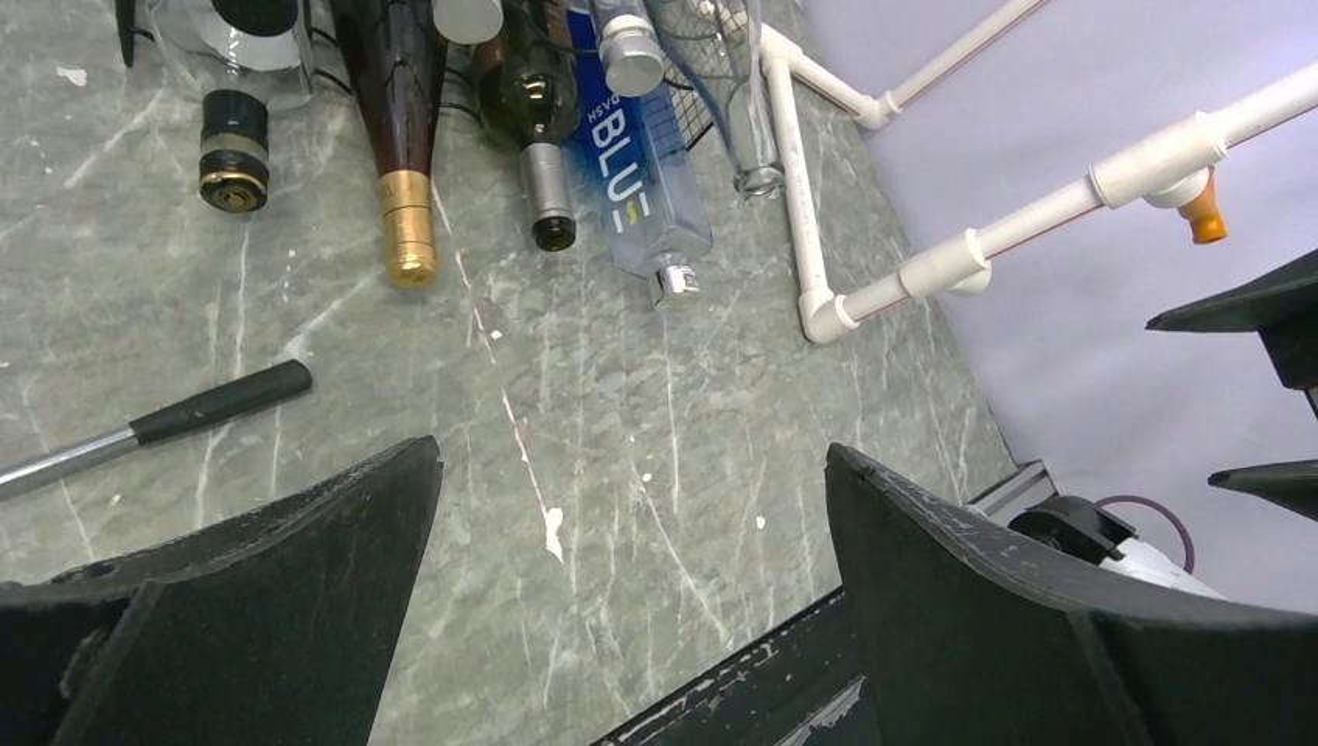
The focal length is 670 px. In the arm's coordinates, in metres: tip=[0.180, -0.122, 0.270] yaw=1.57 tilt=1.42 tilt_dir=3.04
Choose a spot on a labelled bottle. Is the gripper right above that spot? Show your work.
Labelled bottle: at (628, 132)
Where the gripper would land: (352, 612)
Gap right in the picture ≈ 0.099 m
Gap up in the picture ≈ 0.329 m
Picture right, in the arm's axes = (cos(yaw), sin(yaw)) = (cos(1.57), sin(1.57)) = (0.001, 1.000)
Picture up, in the arm's axes = (-sin(yaw), cos(yaw)) = (-1.000, 0.001)
Move = gap right · picture right + gap up · picture up = 0.099 · (0.001, 1.000) + 0.329 · (-1.000, 0.001) = (-0.329, 0.099) m
Target = tip + move = (0.180, -0.122) + (-0.329, 0.099) = (-0.149, -0.023) m
Length of the move = √((-0.329)² + 0.099²) = 0.344 m
Lined up (within 0.02 m)? 0.344 ≥ 0.02, so no
